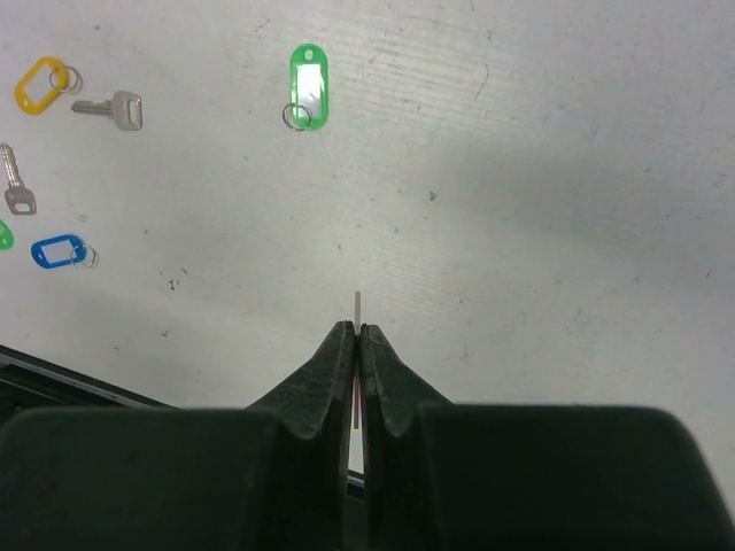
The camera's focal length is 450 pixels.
Judging from the image, the green key tag at x=310, y=80 is about 4.8 centimetres long.
The real-world distance between the yellow tag at x=24, y=100 and the green key tag at x=310, y=80 is approximately 20.9 centimetres.
